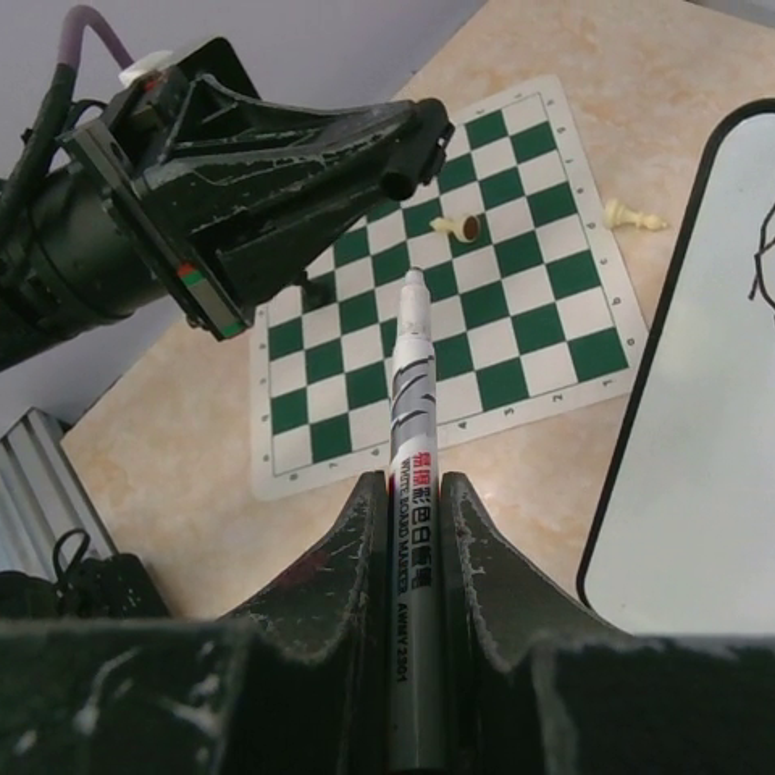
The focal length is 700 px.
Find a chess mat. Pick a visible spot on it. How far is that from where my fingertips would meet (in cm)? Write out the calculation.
Where the fingertips would meet: at (422, 488), depth ≈ 14.9 cm
Chess mat: at (517, 347), depth ≈ 53.8 cm
Forward = object depth - fingertip depth = 53.8 - 14.9 = 38.9 cm
Right of the fingertips ≈ 6.2 cm
Down from the fingertips ≈ -5.4 cm
Total distance = √(forward² + right² + down²) = √(38.9² + 6.2² + (-5.4)²) = 39.8 cm
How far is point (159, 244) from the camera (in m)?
0.221
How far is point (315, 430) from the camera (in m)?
0.579
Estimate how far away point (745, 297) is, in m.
0.301
